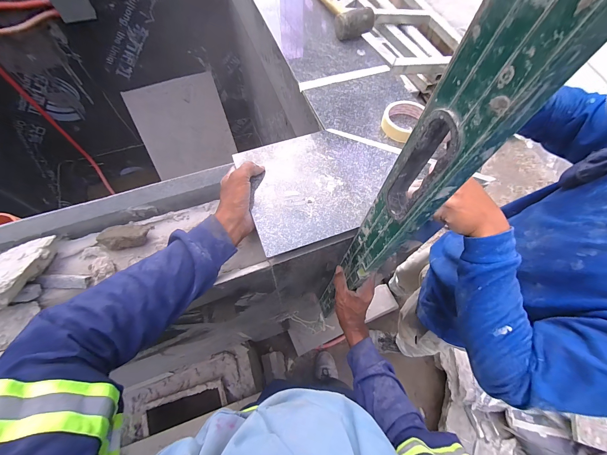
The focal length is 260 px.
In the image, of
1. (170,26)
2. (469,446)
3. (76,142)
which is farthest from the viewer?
(76,142)

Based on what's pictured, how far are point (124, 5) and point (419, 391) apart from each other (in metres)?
2.136

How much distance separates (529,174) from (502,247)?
1216 mm

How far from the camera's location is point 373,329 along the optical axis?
1.416 meters

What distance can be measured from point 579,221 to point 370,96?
0.413 meters

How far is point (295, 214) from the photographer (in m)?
0.398

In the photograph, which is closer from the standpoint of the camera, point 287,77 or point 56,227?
point 56,227

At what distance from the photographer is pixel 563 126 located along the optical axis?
19.76 inches

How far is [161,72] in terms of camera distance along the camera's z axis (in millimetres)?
1288

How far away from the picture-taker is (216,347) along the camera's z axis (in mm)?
1058

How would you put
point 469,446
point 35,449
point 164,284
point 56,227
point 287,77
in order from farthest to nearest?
point 469,446
point 287,77
point 56,227
point 164,284
point 35,449

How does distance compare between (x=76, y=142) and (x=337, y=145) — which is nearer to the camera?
(x=337, y=145)

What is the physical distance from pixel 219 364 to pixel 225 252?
0.881 m

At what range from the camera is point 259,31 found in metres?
0.739

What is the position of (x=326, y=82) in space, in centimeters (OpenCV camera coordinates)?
(5.0, -31.9, 57.5)

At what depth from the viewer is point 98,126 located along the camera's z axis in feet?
4.384

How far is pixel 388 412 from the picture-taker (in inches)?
17.25

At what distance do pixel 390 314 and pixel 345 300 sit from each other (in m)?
1.028

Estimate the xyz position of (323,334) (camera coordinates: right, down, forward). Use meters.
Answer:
(0.106, 0.555, 1.357)

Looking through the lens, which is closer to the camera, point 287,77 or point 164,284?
point 164,284

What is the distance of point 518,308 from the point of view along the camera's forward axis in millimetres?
361

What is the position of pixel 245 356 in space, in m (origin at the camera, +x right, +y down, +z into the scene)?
(-0.238, 0.528, 1.070)

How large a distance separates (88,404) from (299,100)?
1.982 ft
